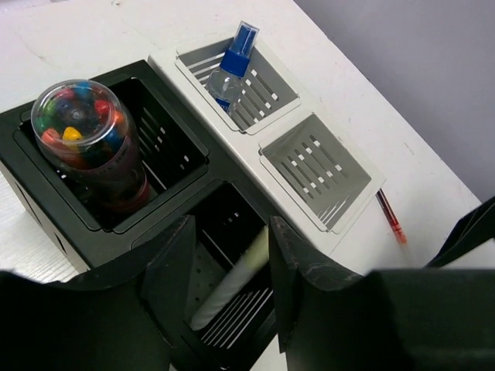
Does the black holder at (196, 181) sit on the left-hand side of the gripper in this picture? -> Yes.
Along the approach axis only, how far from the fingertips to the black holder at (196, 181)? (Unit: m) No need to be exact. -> 0.04 m.
